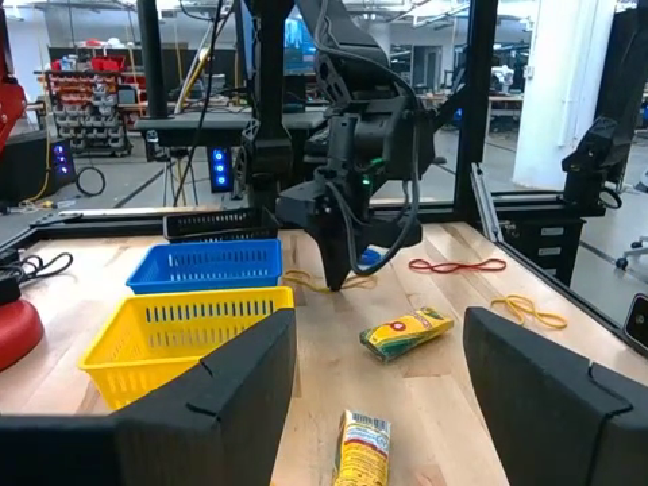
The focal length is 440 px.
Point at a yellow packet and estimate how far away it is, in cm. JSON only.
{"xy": [365, 431], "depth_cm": 28.7}
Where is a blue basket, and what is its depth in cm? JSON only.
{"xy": [182, 267], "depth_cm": 53.1}
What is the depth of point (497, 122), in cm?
480.0
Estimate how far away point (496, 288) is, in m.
0.543
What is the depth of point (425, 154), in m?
0.438
